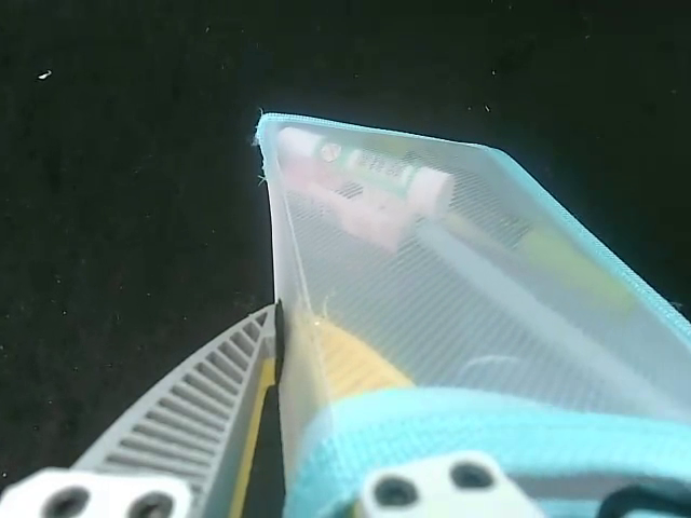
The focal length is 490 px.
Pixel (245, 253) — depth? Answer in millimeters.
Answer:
Maybe 261 millimeters.
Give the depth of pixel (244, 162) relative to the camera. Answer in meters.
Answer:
0.262 meters from the camera.
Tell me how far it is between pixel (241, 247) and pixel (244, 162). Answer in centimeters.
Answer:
Just about 4.6 centimeters.
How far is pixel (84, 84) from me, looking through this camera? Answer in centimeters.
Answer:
Looks like 25.7 centimeters.
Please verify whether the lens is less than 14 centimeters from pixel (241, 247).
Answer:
No.
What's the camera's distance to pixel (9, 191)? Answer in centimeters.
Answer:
Roughly 25.4 centimeters from the viewpoint.
